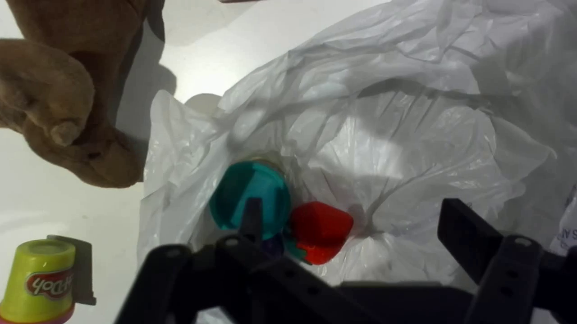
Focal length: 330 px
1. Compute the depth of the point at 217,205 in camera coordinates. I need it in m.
approx. 0.202 m
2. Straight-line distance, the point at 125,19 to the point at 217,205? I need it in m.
approx. 0.126 m
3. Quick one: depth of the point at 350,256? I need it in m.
approx. 0.255 m
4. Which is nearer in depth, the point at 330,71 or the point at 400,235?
the point at 330,71
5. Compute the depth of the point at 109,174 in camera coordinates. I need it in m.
approx. 0.222 m
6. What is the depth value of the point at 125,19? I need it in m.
approx. 0.200 m
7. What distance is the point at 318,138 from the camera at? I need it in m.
approx. 0.239 m
